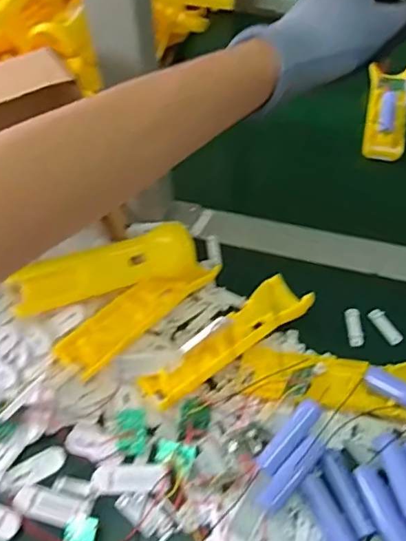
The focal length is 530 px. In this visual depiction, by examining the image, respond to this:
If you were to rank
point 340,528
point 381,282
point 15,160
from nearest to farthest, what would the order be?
1. point 15,160
2. point 340,528
3. point 381,282

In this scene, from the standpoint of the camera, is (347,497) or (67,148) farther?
(347,497)

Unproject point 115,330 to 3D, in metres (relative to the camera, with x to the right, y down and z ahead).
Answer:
(-0.076, 0.051, 0.457)

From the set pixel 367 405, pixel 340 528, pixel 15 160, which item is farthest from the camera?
pixel 367 405

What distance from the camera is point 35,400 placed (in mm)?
439

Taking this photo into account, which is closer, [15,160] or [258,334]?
[15,160]

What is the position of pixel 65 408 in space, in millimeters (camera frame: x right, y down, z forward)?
(-115, 115, 439)

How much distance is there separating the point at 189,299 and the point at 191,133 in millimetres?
215

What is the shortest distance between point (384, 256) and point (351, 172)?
552mm

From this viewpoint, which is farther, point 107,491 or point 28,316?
point 28,316

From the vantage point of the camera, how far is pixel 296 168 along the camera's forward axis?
107.4 cm

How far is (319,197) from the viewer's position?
3.522 ft

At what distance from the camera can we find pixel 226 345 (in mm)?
443

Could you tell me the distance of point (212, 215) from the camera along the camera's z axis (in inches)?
22.37

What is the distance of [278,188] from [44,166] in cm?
86.2

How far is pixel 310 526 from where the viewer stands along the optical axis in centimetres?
38.6

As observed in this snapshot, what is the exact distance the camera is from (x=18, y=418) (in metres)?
0.433

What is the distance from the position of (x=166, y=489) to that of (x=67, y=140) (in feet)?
0.884

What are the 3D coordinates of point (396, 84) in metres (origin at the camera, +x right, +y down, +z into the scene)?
(0.237, -0.227, 0.653)

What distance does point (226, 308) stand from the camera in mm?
500

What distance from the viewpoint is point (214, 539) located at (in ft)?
1.271

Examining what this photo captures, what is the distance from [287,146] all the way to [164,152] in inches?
31.09

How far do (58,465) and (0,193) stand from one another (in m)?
0.250
